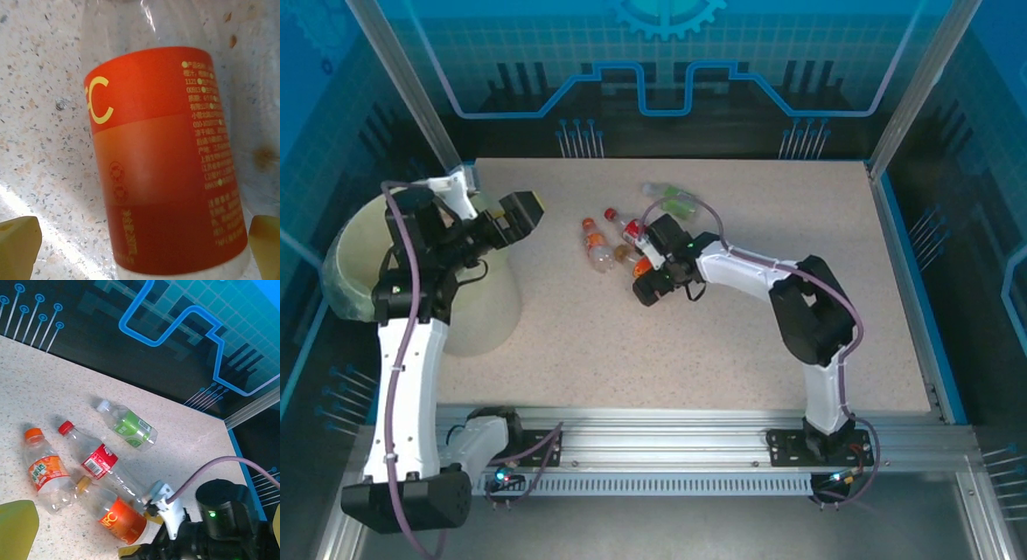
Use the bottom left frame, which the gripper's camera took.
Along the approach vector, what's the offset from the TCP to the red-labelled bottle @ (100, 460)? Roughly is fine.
I'd say 31 centimeters.
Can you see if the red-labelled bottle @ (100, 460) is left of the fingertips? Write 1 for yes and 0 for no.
1
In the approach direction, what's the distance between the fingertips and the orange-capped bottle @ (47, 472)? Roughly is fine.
24 centimeters.
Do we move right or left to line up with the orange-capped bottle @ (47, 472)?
It's left for the orange-capped bottle @ (47, 472).
